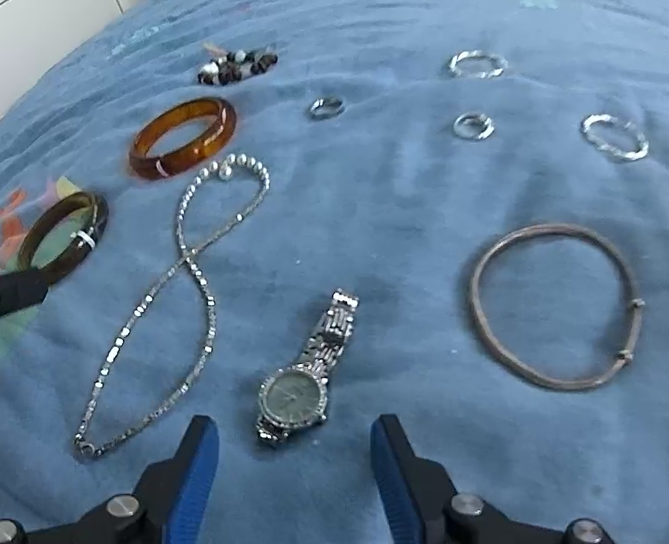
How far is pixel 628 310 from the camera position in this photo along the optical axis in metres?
0.128

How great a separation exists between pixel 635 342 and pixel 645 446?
0.122ft

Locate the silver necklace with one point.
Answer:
(162, 305)

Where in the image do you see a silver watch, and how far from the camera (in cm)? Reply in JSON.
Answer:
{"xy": [304, 378], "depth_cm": 13.9}

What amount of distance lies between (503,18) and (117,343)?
0.387m

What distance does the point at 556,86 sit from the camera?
0.222 metres

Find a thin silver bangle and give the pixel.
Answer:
(558, 305)

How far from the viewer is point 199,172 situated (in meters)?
0.218

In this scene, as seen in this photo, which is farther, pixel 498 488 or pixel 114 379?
pixel 114 379

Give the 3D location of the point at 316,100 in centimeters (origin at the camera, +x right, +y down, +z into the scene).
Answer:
(-0.9, -10.7, 24.8)

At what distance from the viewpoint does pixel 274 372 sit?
0.465ft

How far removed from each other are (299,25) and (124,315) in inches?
12.43

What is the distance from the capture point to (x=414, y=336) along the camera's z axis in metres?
0.141

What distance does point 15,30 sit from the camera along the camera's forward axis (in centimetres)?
78.7

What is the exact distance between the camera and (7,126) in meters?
0.450

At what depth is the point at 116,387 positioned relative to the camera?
153 mm

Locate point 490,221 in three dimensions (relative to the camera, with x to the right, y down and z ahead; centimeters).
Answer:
(6.4, -2.2, 16.5)

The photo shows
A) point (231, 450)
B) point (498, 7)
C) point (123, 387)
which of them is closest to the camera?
point (231, 450)

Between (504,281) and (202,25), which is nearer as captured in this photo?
(504,281)

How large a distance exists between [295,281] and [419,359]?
59 mm
